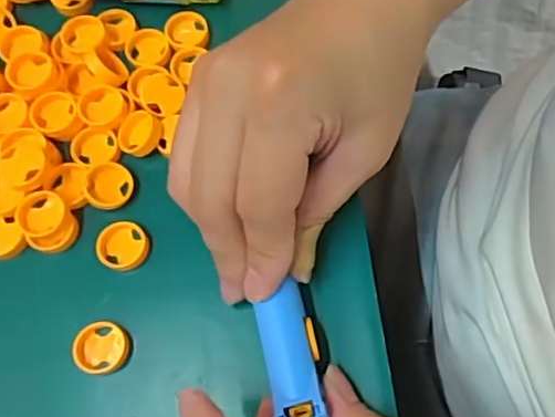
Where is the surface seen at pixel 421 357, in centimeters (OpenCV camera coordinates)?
(8.4, 8.6, 36.0)

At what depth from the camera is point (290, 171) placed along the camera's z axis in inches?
8.38

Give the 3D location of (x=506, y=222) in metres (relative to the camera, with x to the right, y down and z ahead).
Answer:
(0.119, 0.008, 0.316)

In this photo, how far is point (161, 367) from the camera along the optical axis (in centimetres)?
26.4

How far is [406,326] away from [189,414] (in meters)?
0.186

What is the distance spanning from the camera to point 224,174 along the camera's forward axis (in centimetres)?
22.2

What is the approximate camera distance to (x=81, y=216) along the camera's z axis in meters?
0.290

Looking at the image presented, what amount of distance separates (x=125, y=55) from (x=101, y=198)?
0.230 feet

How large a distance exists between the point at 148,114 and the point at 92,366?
107mm

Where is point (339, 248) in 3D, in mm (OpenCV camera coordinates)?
(27, 17, 270)

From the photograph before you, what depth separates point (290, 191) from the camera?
0.712 feet

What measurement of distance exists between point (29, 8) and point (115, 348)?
0.170 metres

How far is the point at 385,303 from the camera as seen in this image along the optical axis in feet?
1.208

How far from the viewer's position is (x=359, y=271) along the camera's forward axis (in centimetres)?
26.5

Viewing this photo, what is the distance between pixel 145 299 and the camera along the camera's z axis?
27.6cm

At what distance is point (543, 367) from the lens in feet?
0.913
